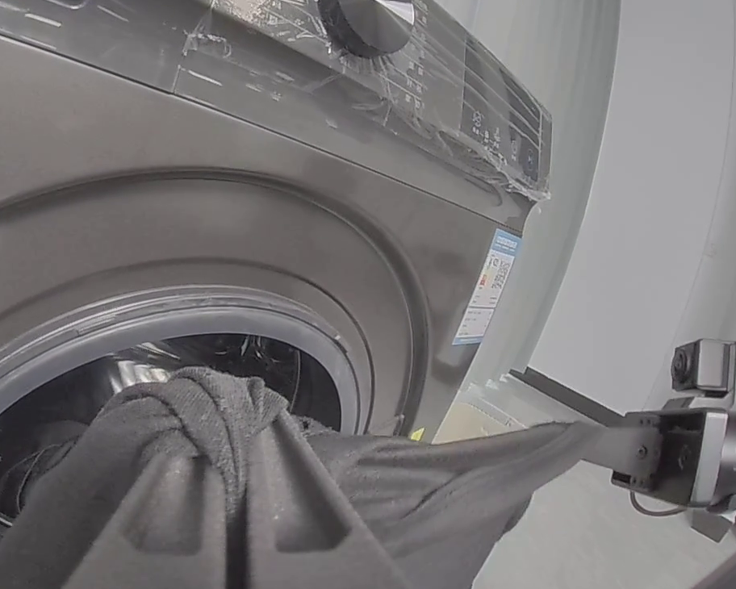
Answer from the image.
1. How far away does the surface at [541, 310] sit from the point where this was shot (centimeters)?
Approx. 238.0 cm.
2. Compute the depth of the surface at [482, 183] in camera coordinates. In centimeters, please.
Approx. 32.6 cm.
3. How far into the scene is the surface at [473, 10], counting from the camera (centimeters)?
Approx. 108.0 cm.
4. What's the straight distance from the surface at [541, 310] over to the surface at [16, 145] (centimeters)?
Approx. 251.9 cm.
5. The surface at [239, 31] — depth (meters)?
Approx. 0.144 m.
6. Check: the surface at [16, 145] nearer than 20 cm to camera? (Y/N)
Y.
